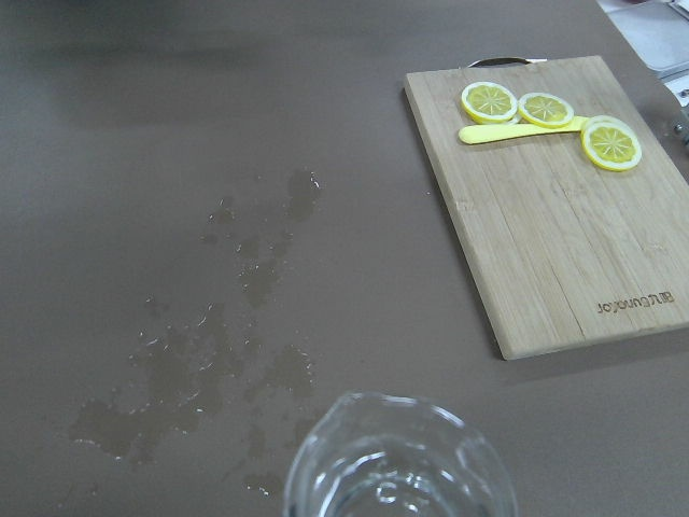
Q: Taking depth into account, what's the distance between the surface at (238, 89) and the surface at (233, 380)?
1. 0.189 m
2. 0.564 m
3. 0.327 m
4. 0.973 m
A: 3
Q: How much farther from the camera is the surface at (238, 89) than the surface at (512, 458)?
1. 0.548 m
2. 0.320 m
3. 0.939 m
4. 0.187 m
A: 4
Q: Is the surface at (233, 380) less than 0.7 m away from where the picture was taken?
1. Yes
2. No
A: 1
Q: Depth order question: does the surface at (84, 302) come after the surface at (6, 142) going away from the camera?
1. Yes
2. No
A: 2
